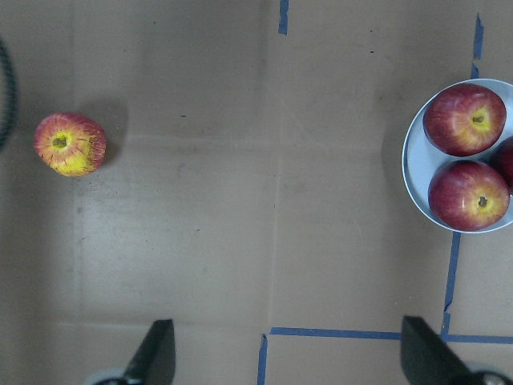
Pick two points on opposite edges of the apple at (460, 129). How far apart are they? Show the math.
Real size: about 7.7 cm
Edge pixels: (452, 155), (476, 84)
Size in pixels = sqrt((476 - 452)^2 + (155 - 84)^2) = 75 px
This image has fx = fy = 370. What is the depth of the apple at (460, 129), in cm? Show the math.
Depth = focal length * real size / size in pixels = 370 * 7.7 / 75 = 38.0 cm
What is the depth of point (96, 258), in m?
0.470
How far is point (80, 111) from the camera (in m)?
0.449
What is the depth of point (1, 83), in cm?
44.4
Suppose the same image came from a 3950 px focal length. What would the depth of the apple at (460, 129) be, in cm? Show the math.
Depth = focal length * real size / size in pixels = 3950 * 7.7 / 75 = 405.5 cm
